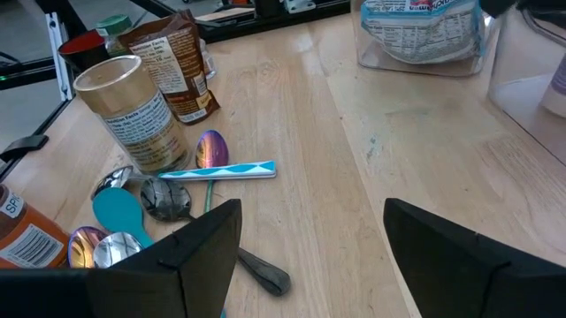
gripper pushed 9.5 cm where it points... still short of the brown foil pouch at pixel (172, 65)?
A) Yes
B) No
A

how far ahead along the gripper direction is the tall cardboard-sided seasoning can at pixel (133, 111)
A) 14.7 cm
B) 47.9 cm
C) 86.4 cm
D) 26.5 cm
A

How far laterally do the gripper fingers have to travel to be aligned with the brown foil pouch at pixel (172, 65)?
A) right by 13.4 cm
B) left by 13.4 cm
B

